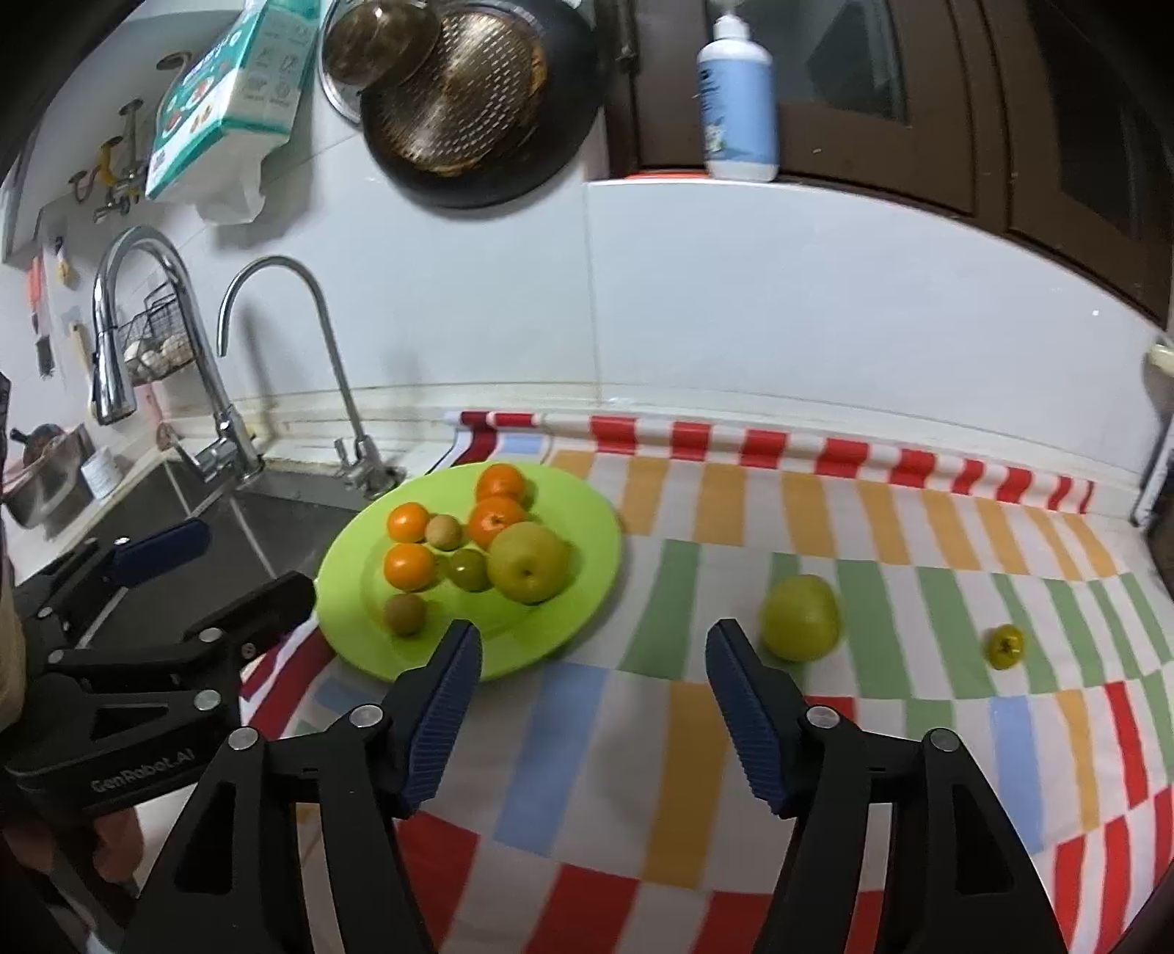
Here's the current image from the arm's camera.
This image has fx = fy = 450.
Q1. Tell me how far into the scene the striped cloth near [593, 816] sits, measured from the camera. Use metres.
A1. 0.173 metres

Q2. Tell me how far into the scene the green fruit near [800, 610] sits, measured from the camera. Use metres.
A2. 0.213 metres

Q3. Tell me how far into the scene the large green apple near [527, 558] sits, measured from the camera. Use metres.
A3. 0.257 metres

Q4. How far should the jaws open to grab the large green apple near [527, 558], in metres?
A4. 0.049 metres

